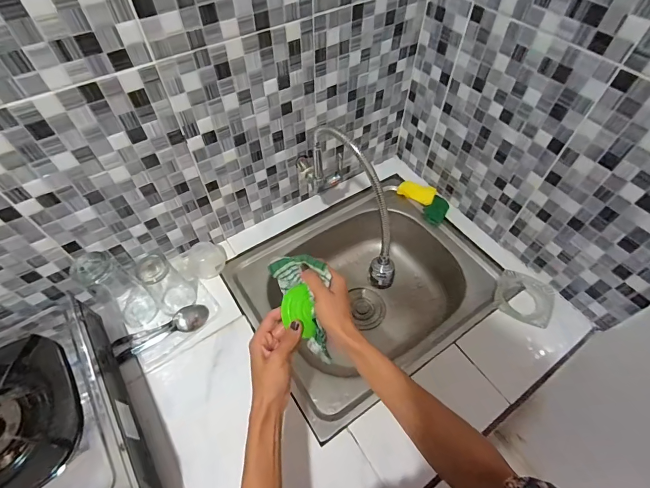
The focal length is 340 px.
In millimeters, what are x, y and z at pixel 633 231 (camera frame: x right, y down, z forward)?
(470, -19, 524)

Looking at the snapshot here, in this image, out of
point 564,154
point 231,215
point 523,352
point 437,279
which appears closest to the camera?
point 564,154

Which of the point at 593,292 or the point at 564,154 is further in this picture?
the point at 593,292

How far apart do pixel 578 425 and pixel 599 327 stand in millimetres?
357

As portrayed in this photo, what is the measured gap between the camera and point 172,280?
688mm

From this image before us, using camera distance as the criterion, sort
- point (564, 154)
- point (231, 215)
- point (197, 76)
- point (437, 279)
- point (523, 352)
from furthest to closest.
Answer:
point (437, 279)
point (231, 215)
point (523, 352)
point (564, 154)
point (197, 76)

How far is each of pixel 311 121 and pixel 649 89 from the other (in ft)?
1.646

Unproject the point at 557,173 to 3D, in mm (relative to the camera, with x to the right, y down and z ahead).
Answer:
(393, -119, 583)

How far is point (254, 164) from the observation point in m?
0.675

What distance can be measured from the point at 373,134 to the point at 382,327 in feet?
1.517

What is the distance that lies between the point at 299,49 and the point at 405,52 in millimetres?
256

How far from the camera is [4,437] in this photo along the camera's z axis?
454 millimetres

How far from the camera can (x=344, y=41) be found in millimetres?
598

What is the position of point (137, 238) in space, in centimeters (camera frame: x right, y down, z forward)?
(-34.7, -1.0, 63.7)

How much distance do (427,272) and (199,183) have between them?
0.554m

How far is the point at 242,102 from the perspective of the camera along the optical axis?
0.569 meters

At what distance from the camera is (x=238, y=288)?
2.355 feet

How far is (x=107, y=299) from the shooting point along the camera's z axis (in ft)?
2.207

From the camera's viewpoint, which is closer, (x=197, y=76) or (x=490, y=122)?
(x=197, y=76)

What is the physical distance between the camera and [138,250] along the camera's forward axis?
2.159ft

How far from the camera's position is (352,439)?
1.805 feet

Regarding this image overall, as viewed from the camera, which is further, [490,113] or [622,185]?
[490,113]

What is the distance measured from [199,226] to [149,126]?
241 millimetres
